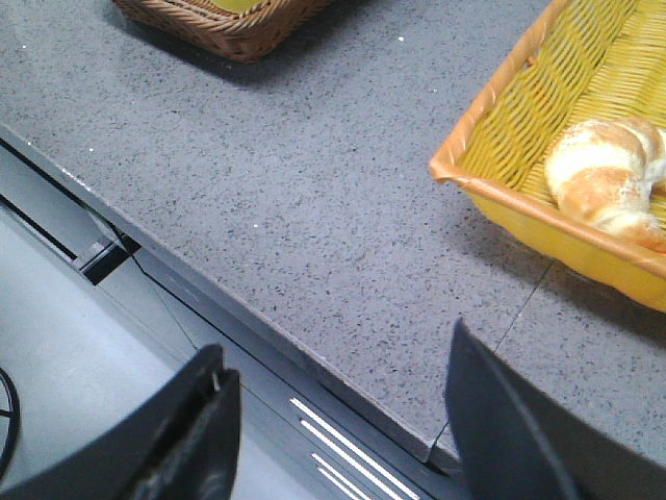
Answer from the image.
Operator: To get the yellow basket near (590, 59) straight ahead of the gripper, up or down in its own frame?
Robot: up
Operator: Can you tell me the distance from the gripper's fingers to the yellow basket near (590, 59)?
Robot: 40.5 cm
